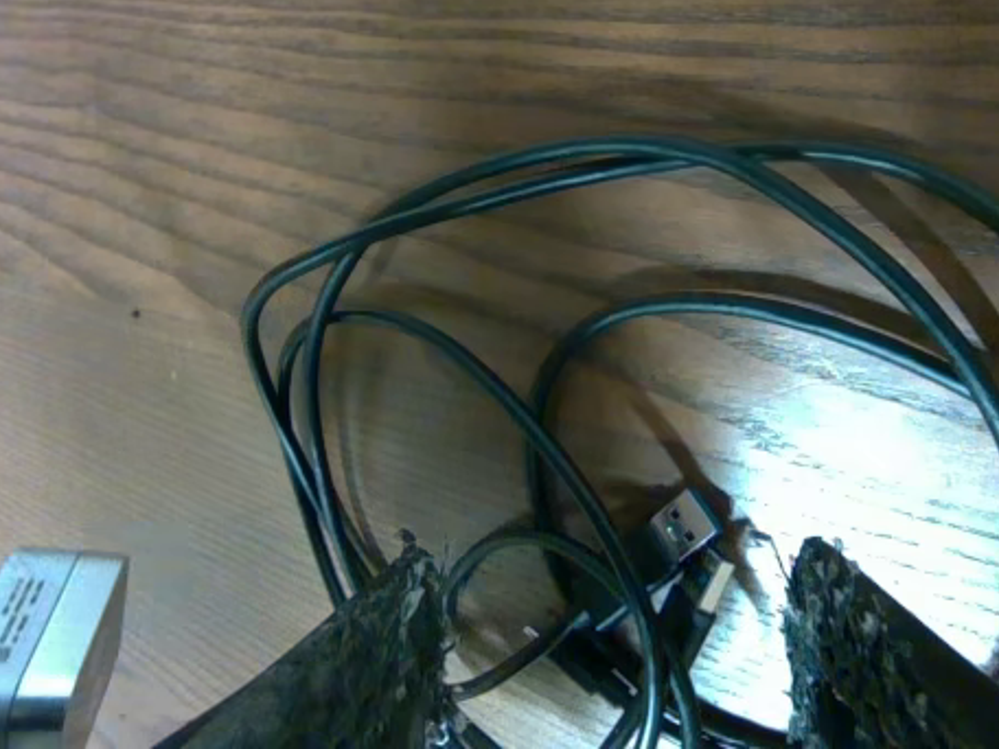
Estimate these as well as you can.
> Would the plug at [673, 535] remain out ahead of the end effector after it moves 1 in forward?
yes
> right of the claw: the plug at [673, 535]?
yes
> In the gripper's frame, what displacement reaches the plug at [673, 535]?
0.6 in to the right / 1.4 in down / 2.4 in forward
